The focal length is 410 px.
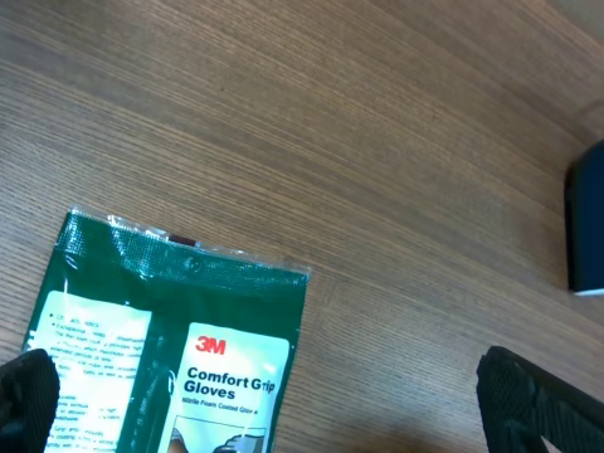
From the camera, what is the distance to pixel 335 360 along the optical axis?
9.96 inches

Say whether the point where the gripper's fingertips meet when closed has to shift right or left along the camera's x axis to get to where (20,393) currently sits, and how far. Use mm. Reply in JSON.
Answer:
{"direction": "left", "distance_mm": 46}

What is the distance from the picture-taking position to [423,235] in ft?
0.945

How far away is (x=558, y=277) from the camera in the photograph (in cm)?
33.3

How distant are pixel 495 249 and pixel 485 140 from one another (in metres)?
0.083

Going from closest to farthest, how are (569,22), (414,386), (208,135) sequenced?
(208,135) < (414,386) < (569,22)

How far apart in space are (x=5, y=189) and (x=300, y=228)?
16.1 centimetres

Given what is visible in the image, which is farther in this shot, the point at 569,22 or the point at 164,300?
the point at 569,22

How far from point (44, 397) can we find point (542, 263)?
344 mm

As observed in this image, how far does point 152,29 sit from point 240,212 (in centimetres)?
11.8

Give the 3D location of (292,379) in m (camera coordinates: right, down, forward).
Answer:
(-0.006, 0.090, 0.241)

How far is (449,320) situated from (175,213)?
0.649 feet

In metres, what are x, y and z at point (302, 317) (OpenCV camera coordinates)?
(0.000, 0.055, 0.247)

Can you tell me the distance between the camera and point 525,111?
0.338m

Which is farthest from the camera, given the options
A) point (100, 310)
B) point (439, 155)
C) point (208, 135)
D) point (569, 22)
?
point (569, 22)

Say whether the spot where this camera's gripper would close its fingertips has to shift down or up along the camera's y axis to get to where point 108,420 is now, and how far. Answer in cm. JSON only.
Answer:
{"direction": "down", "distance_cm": 6.1}

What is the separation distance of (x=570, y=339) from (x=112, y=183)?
0.351 meters

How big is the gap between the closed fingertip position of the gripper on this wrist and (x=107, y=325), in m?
0.136

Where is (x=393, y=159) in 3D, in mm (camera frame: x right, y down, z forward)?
(62, -46, 285)

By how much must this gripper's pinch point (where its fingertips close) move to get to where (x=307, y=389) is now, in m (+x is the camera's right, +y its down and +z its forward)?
(0.011, 0.063, 0.149)

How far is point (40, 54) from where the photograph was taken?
20.6 centimetres

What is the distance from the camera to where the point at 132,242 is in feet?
0.695

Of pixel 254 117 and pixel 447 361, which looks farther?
pixel 447 361

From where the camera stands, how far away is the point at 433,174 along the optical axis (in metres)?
0.297

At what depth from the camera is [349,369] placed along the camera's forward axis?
0.256 metres

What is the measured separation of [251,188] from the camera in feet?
0.800

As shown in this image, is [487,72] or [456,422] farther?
[487,72]
